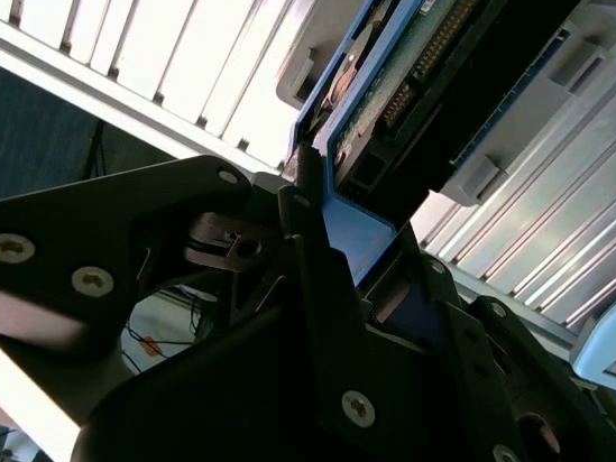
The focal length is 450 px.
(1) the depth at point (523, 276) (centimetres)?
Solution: about 45.2 centimetres
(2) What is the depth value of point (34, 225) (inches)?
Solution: about 2.9 inches
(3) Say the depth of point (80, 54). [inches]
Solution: about 14.0 inches
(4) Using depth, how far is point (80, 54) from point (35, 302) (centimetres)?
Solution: about 35.9 centimetres
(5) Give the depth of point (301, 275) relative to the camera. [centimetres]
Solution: about 8.7 centimetres
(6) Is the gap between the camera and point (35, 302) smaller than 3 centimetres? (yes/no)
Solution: no
